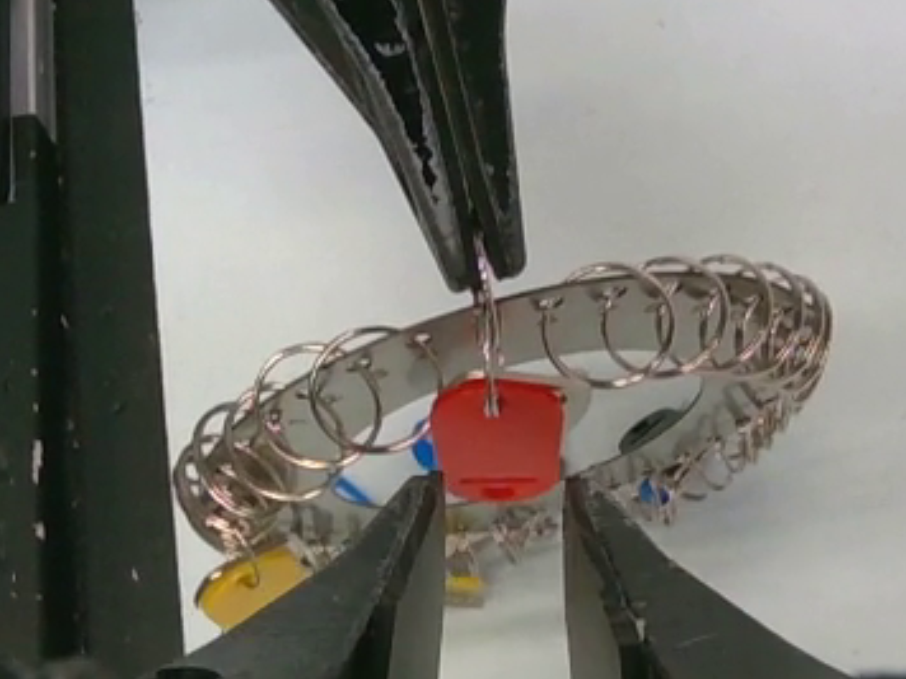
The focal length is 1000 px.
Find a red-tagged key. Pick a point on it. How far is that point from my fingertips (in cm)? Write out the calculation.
Where the fingertips would meet: at (502, 498), depth ≈ 14.9 cm
Red-tagged key: at (502, 456), depth ≈ 17.1 cm
Ahead = object depth − fingertip depth = 17.1 − 14.9 = 2.2 cm
Right of the fingertips ≈ 0.0 cm
Down from the fingertips ≈ -0.5 cm
Distance = √(ahead² + right² + down²) = √(2.2² + 0.0² + (-0.5)²) = 2.3 cm
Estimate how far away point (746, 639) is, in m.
0.086
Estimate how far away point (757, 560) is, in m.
0.317
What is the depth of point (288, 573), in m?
0.213
